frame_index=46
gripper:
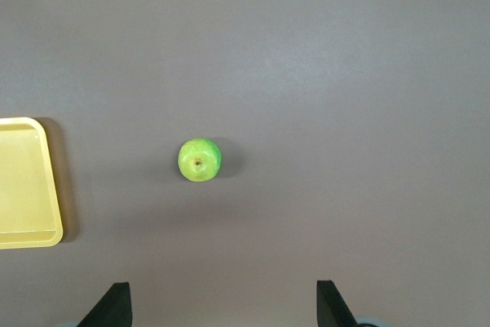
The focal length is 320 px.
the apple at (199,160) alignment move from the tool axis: 67 mm to the left; 34 mm up
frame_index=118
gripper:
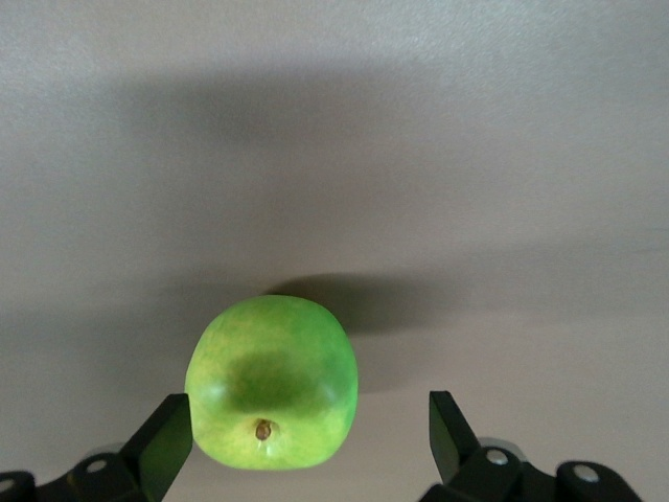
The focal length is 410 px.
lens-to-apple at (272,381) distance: 166 mm
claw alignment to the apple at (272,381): 16 mm to the left; 7 mm up
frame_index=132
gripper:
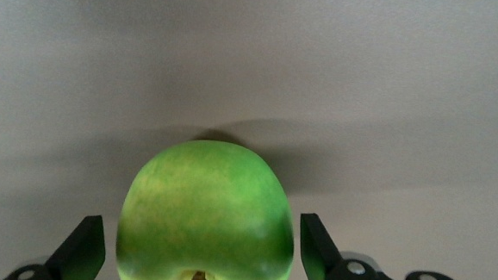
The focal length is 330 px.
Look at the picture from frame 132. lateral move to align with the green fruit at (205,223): 3 mm to the right
